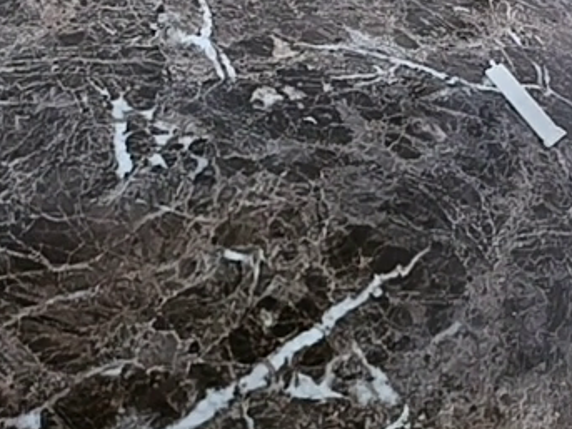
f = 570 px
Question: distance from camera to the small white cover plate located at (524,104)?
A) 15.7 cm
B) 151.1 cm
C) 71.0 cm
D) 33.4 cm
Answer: D

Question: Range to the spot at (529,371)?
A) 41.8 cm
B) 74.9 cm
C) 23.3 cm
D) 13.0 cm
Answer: C

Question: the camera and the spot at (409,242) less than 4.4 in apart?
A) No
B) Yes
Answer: A

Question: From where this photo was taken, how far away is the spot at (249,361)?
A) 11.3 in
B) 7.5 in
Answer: B

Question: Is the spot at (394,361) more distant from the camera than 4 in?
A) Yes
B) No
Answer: A

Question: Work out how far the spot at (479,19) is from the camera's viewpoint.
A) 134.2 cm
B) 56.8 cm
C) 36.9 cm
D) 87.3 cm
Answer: C

